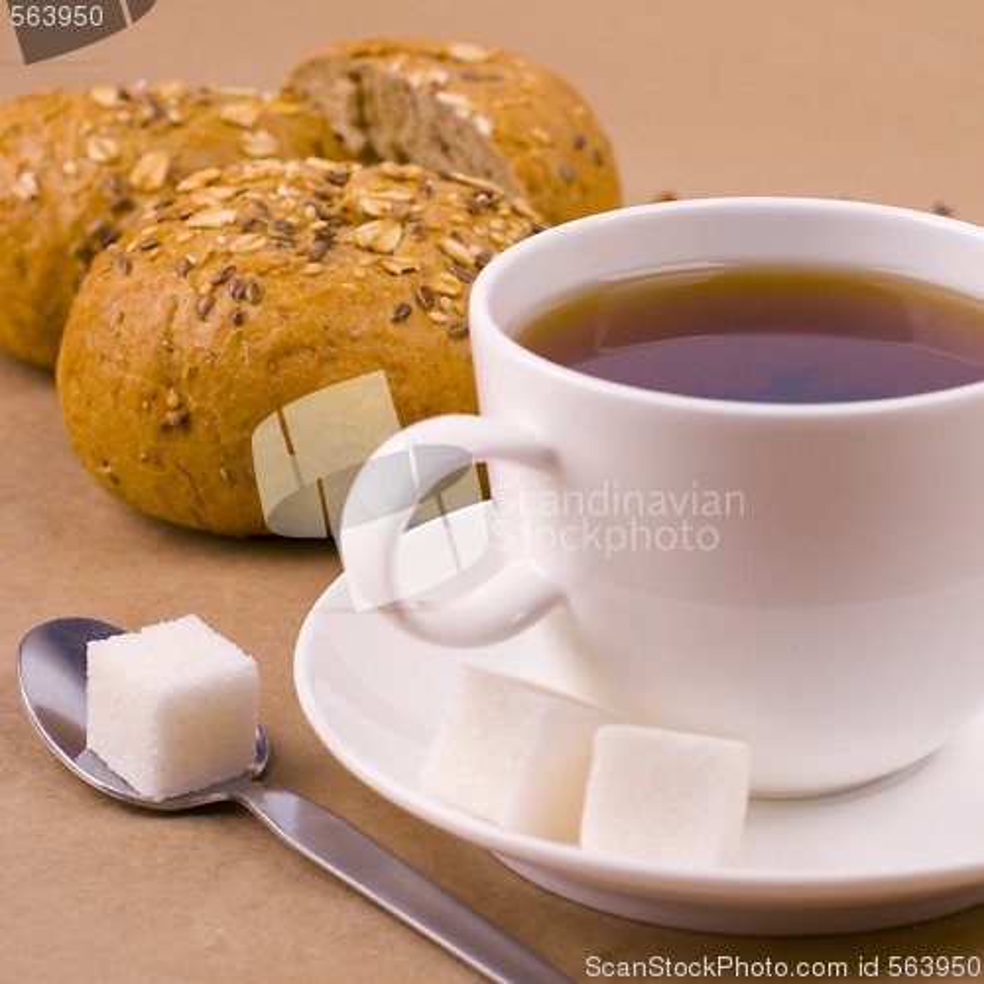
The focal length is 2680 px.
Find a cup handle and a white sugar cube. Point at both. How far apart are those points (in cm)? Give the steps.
Cup handle: at (396, 510), depth ≈ 30.8 cm
White sugar cube: at (512, 754), depth ≈ 31.2 cm
Offset across the image ≈ 3.1 cm
Depth offset = 31.2 − 30.8 = 0.4 cm
Straight-line distance = √(offset across the image² + depth offset²) = √(3.1² + 0.4²) = 3.1 cm
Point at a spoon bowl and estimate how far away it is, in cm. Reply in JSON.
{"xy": [69, 713], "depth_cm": 36.6}
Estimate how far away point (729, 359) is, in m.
0.33
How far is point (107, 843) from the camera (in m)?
0.35
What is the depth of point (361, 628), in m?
0.35
